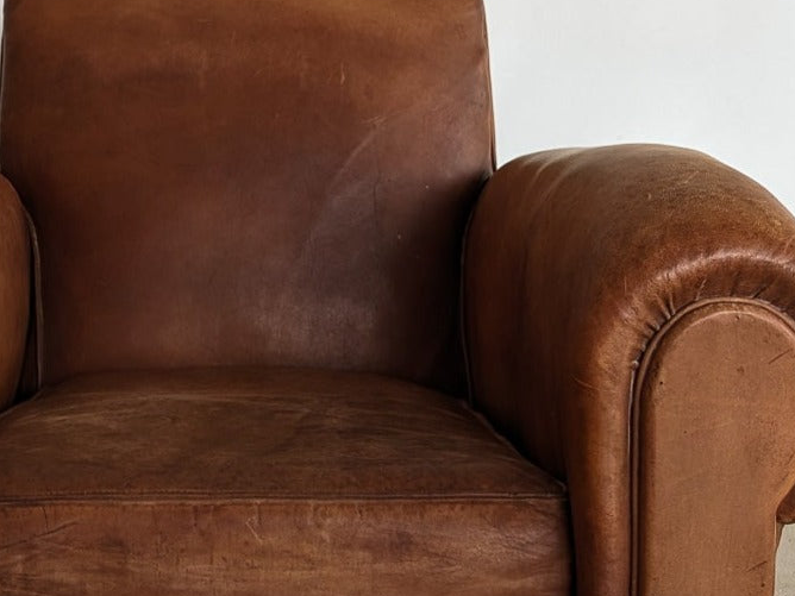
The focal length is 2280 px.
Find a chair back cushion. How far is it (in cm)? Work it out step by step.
Pixel: (245, 150)
Edges: (2, 101), (477, 192)
Size in pixels = sqrt((477 - 2)**2 + (192 - 101)**2) = 484 px
Real size ~ 47.4 cm
Depth = focal length * real size / size in pixels = 2280 * 47.4 / 484 = 223.3 cm
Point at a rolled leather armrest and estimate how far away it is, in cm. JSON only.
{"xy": [608, 415], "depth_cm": 161.1}
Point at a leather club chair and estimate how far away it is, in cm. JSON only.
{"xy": [236, 487], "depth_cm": 166.3}
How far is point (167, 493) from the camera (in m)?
1.66
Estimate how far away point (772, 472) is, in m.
1.60
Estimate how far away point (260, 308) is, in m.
2.22
